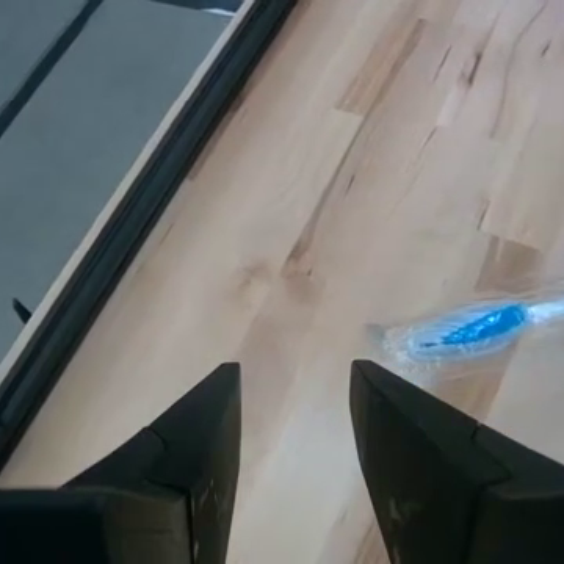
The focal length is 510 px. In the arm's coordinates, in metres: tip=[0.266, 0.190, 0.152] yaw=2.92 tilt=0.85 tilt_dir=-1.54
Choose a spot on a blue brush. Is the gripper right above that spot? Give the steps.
Blue brush: at (481, 328)
Spot straight below the gripper: (368, 469)
Offset right in the picture ≈ 0.042 m
Offset up in the picture ≈ 0.016 m
Picture right, in the arm's axes = (cos(yaw), sin(yaw)) = (cos(2.92), sin(2.92)) = (-0.976, 0.220)
Picture up, in the arm's axes = (-sin(yaw), cos(yaw)) = (-0.220, -0.976)
Move = offset right × picture right + offset up × picture up = 0.042 × (-0.976, 0.220) + 0.016 × (-0.220, -0.976) = (-0.045, -0.006) m
New position = tip + move = (0.266, 0.190) + (-0.045, -0.006) = (0.221, 0.184) m
Distance to move = √((-0.045)² + (-0.006)²) = 0.045 m
Lined up (within 0.02 m)? 0.045 ≥ 0.02, so no
